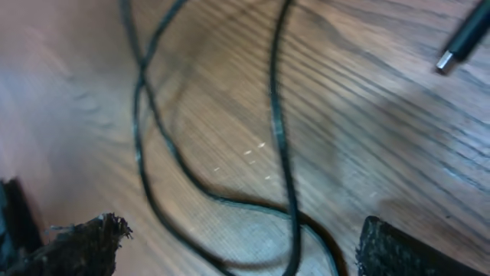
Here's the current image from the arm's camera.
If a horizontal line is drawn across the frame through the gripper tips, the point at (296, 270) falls below it.
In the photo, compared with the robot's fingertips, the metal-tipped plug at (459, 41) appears higher.
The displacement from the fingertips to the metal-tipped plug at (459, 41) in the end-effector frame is 89 mm to the right, 65 mm up and 37 mm forward.
